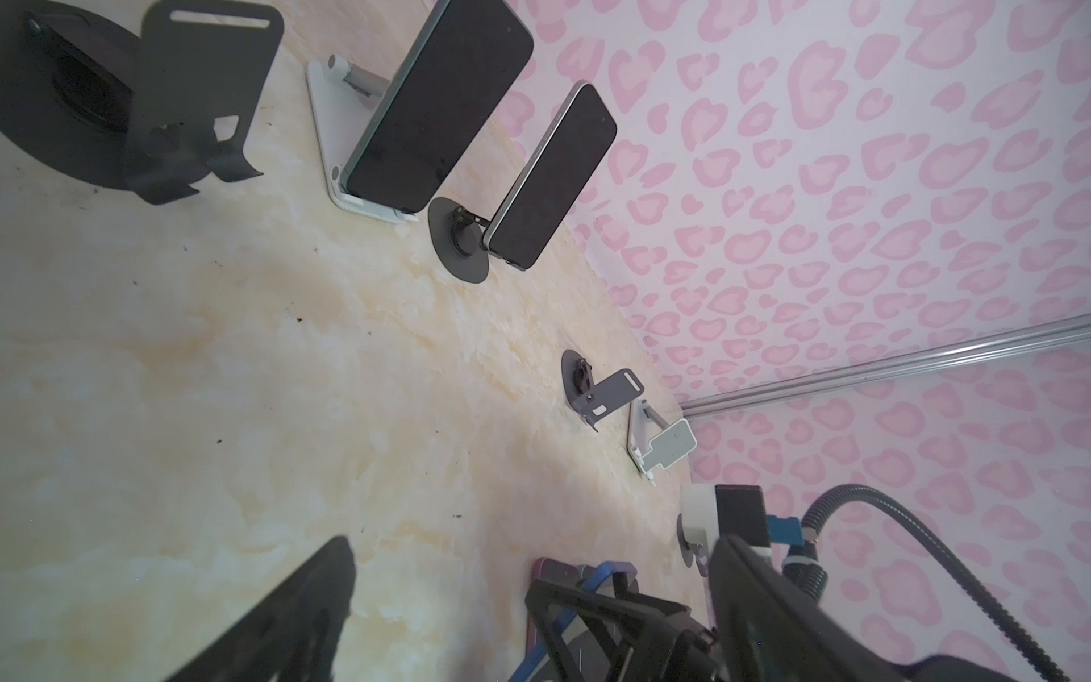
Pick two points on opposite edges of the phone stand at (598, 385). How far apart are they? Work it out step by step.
Real size ≈ 9.9 cm
Opposite edges: (569, 349), (617, 408)
Size in the image = sqrt((617 - 569)^2 + (408 - 349)^2) = 76 px
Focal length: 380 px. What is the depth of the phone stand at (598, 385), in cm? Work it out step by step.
Depth = focal length * real size / size in the image = 380 * 9.9 / 76 = 49.5 cm
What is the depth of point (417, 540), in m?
0.26
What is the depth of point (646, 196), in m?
0.63
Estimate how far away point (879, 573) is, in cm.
66.4
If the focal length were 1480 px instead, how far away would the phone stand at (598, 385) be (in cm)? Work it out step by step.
Depth = focal length * real size / size in the image = 1480 * 9.9 / 76 = 192.8 cm
